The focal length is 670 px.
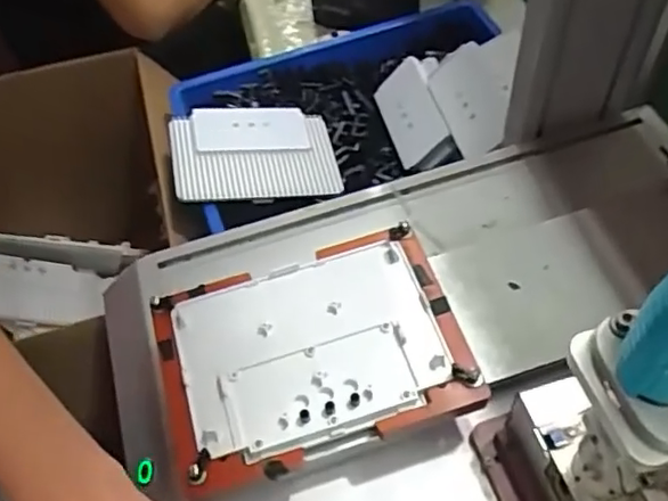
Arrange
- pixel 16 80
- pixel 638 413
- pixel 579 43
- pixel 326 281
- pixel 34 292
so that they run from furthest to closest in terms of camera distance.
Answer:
pixel 16 80 → pixel 34 292 → pixel 579 43 → pixel 326 281 → pixel 638 413

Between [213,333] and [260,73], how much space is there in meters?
0.48

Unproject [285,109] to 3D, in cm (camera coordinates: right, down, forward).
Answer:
(-6.0, -17.4, 83.0)

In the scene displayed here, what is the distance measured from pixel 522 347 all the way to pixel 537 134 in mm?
267

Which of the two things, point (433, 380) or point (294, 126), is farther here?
point (294, 126)

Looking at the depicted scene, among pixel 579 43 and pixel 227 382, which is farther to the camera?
pixel 579 43

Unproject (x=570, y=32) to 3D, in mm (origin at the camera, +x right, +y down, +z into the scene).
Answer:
(209, -193, 596)

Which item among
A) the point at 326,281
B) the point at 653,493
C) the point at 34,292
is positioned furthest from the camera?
the point at 34,292

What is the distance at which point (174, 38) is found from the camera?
4.155 ft

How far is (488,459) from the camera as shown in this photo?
1.644 feet

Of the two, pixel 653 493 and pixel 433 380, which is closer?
pixel 653 493

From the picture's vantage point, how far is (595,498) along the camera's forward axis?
40.9 cm

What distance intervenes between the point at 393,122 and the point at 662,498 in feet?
1.77

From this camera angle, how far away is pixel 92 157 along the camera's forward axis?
1041mm

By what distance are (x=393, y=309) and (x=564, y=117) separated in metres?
0.30

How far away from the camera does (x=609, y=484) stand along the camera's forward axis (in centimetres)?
41.3

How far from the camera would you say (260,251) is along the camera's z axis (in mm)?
631

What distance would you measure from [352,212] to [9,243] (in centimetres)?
55.2

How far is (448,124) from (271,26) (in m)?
0.38

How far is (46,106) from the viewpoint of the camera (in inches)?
40.63

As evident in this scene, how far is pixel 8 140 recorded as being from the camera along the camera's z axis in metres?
1.06

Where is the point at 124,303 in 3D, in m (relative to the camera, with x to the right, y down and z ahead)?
(-0.196, 0.050, 0.629)

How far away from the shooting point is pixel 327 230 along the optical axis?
2.092 ft
